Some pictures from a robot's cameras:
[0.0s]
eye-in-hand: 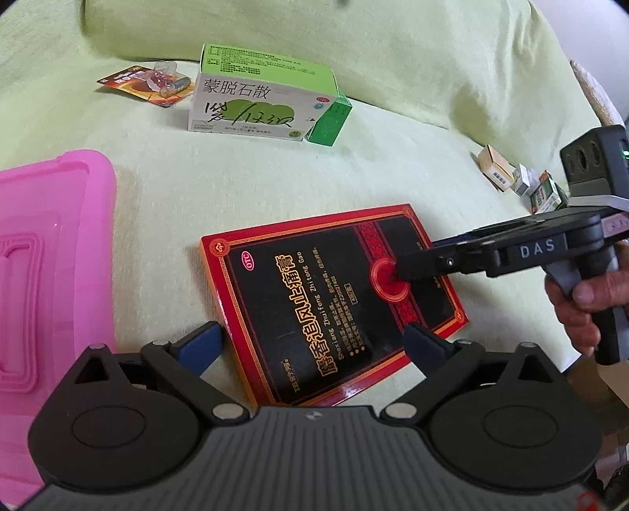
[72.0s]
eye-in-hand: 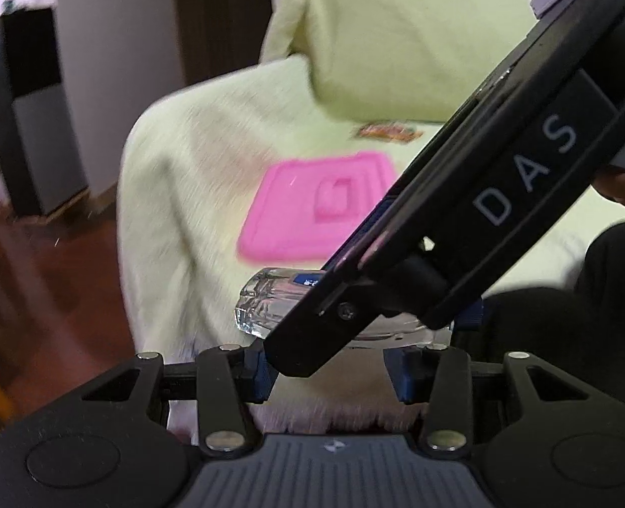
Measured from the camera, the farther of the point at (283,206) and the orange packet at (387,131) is the orange packet at (387,131).
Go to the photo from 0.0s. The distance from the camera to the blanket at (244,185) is 21.6 centimeters.
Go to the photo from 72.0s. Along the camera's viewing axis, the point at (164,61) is 191.6 centimeters out.
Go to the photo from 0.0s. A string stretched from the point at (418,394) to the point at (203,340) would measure 9.3 centimeters.
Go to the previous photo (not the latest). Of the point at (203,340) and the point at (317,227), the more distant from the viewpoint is the point at (317,227).
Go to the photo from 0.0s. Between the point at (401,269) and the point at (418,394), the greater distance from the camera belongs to the point at (401,269).
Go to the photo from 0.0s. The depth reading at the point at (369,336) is 15.8 centimeters.
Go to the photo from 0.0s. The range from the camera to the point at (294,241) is 16.7 centimeters.
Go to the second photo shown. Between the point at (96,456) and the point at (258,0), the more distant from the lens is the point at (258,0).
